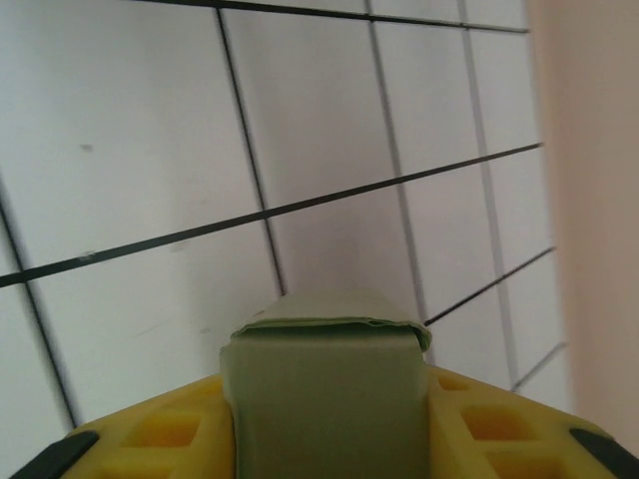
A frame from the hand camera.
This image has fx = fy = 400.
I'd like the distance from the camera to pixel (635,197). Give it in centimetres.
34.8 centimetres
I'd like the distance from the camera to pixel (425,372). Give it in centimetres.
7.9 centimetres
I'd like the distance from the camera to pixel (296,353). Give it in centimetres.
7.6 centimetres
